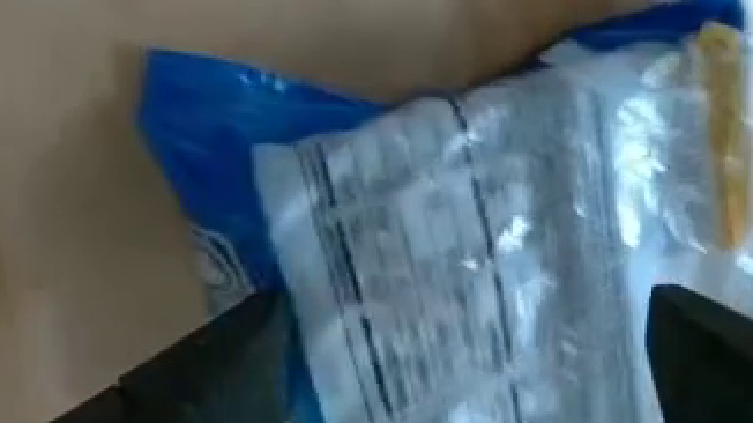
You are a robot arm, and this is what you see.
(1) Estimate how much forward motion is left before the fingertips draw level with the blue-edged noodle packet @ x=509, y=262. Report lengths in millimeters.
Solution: About 14 millimeters
